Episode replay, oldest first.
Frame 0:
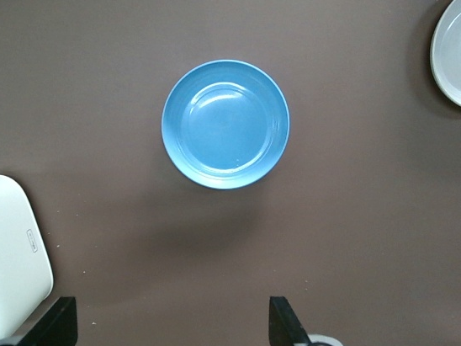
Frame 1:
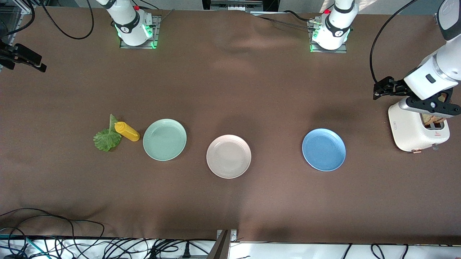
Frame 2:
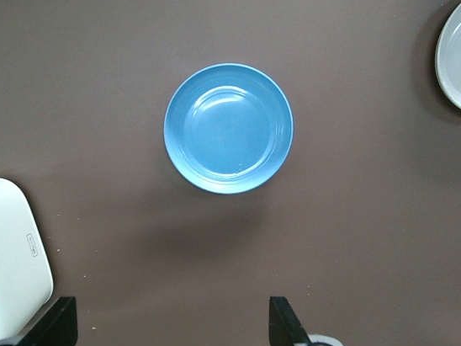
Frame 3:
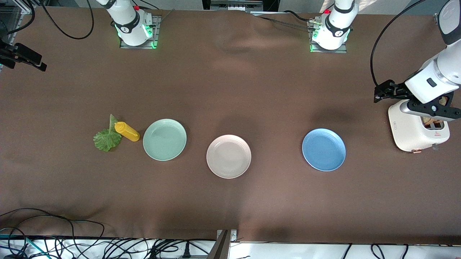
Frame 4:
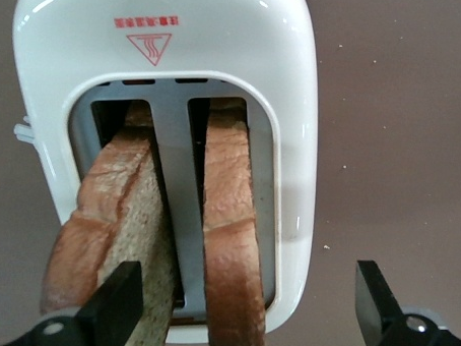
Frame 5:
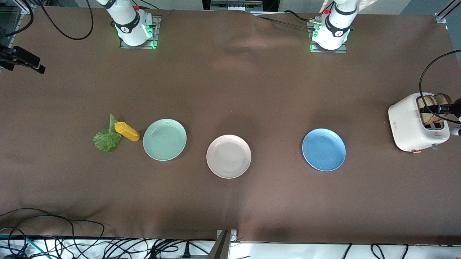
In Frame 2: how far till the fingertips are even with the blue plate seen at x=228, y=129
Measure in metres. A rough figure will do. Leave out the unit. 0.37
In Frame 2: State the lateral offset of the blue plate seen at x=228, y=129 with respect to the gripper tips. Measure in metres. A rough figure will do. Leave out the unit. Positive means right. 0.06
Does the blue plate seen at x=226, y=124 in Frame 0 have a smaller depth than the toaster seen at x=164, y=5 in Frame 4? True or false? false
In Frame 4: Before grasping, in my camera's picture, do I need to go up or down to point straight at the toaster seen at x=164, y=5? up
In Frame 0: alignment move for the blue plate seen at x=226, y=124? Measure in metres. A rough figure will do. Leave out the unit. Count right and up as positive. (0.06, 0.12)
